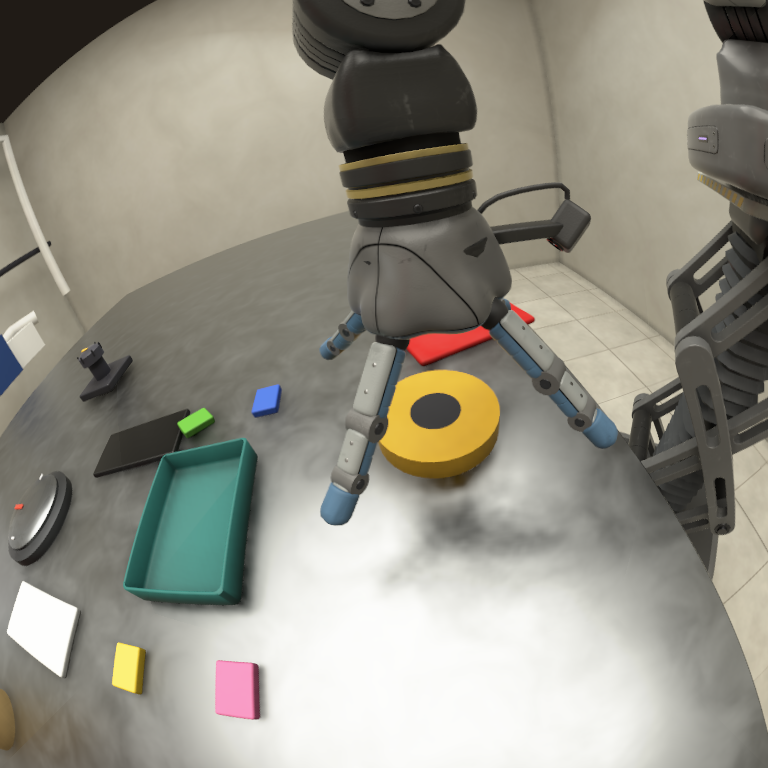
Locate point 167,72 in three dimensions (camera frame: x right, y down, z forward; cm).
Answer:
(-128.6, -185.0, 109.9)

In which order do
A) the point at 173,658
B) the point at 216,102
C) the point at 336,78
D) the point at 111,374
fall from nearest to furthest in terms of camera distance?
the point at 336,78
the point at 173,658
the point at 111,374
the point at 216,102

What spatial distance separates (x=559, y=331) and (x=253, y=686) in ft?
5.918

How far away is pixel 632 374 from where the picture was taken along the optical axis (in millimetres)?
1234

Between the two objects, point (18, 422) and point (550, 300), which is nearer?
point (18, 422)

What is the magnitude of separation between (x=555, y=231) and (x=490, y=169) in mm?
2173

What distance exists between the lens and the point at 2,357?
2.759 feet

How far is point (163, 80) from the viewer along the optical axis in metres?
1.125

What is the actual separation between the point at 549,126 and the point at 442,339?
2.321 m

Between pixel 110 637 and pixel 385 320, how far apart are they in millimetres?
319

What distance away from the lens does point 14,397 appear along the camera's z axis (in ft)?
4.035

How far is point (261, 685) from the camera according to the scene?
5.34 inches

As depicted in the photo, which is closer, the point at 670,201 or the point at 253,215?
the point at 670,201

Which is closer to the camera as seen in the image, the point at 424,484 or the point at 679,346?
the point at 424,484

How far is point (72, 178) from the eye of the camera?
4.275ft

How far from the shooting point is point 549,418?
25.3 centimetres

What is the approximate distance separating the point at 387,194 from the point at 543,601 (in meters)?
0.219

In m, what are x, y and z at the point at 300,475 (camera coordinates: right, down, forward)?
(-0.067, 0.074, 0.262)

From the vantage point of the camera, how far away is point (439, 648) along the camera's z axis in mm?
145

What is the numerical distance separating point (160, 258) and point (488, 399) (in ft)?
7.885

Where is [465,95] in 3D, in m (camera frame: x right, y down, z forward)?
(0.031, -0.109, 0.093)

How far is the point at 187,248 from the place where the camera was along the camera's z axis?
184.6 centimetres

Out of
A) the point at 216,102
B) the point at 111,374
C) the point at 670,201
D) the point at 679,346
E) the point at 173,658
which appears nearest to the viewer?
the point at 173,658
